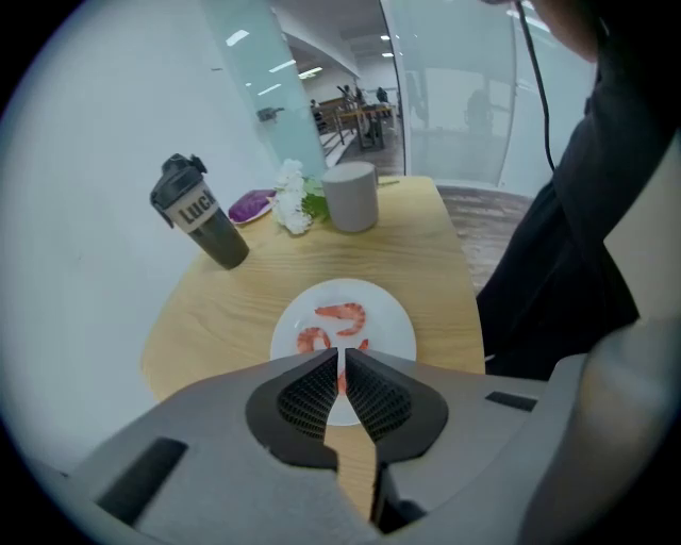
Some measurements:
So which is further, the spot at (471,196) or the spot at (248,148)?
The spot at (471,196).
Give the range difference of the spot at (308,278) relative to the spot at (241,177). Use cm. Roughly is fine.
-54 cm.
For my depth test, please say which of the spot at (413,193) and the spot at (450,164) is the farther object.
The spot at (450,164).
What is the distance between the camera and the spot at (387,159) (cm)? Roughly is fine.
211 cm.
